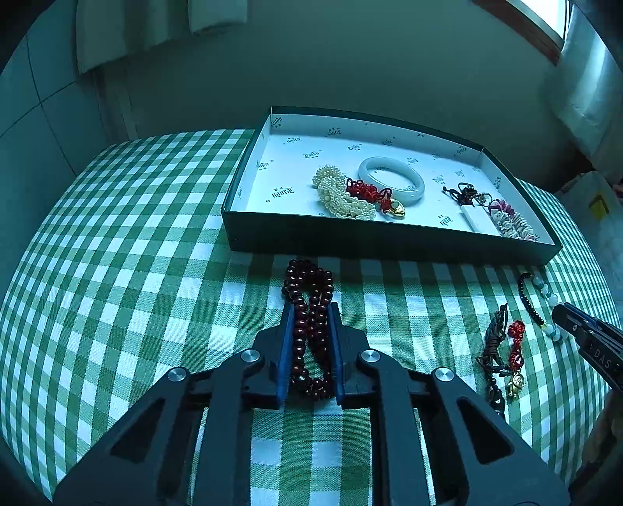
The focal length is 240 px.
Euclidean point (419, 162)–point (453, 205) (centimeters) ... 8.3
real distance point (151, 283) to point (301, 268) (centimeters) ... 10.0
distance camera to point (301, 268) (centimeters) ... 14.2
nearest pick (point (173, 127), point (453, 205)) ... point (453, 205)
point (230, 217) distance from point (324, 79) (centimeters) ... 46.3
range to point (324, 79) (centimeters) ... 41.7
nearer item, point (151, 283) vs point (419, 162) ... point (151, 283)
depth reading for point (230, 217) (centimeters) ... 12.7
